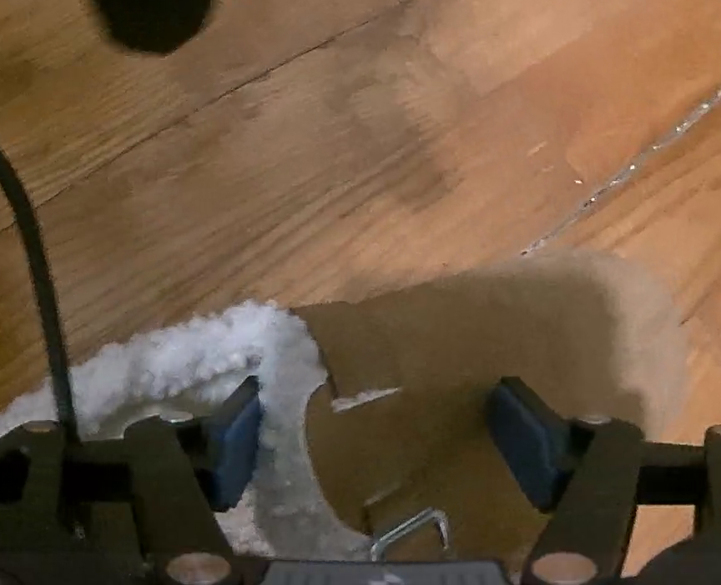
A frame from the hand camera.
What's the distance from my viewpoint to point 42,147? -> 27.6 cm.
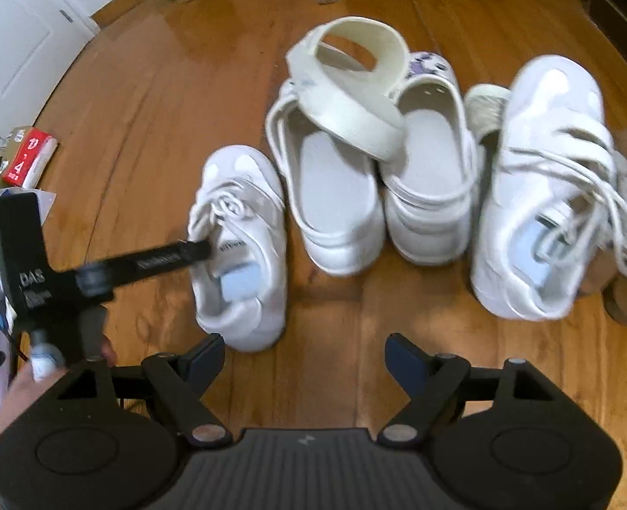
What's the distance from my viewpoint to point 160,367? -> 8.0 cm.
